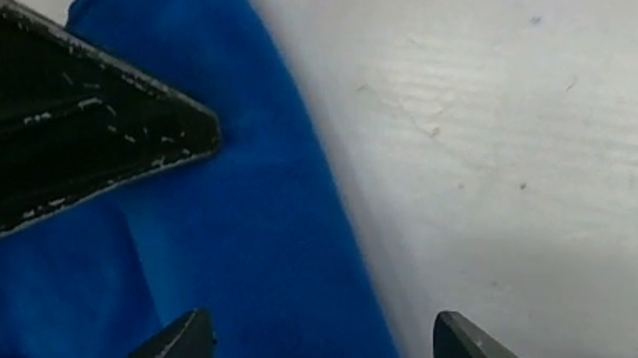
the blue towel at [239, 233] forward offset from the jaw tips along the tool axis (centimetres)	4
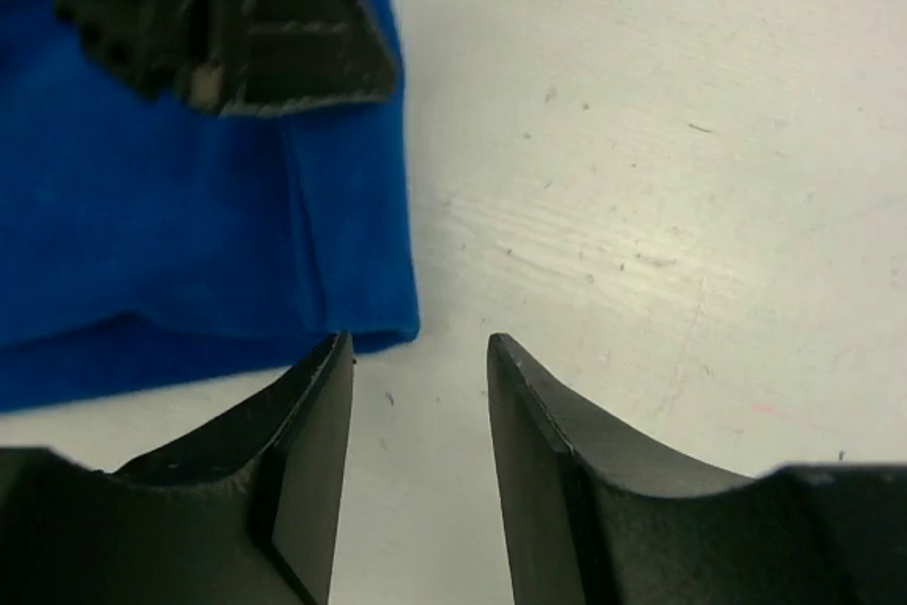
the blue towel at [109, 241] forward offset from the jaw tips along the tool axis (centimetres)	8
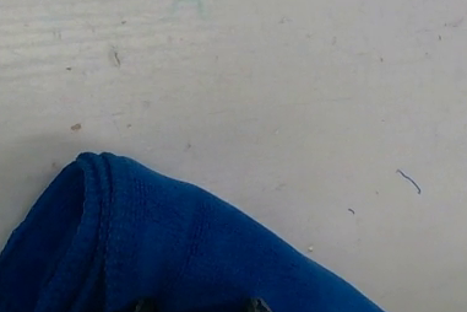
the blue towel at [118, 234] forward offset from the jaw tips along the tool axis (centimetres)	1
